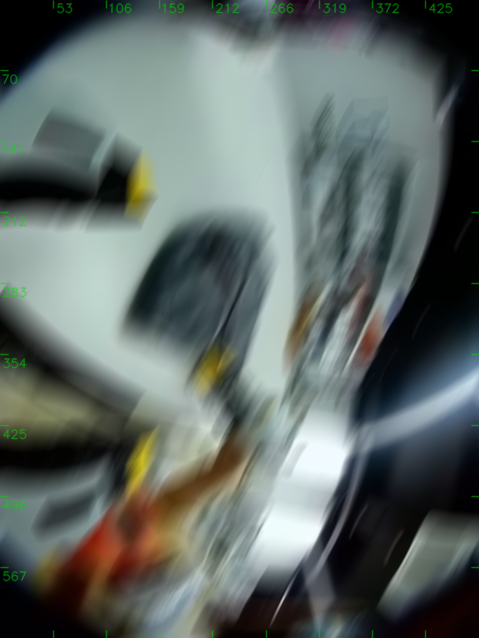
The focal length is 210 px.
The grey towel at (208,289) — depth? 1.0 feet.
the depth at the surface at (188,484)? 1.0 feet.
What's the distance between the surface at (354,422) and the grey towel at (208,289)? 20.4 feet.
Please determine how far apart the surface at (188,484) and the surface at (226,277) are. 1.3 feet.
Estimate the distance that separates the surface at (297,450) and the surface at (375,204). 18.4 feet.
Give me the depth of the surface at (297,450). 15.7 feet.
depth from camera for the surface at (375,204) 5.2 feet.
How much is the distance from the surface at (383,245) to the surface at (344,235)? 2.0 feet.
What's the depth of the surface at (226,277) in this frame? 1.2 feet.
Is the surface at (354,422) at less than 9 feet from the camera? No.
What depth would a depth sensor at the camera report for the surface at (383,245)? 7.8 feet.
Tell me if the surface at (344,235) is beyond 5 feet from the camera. Yes.
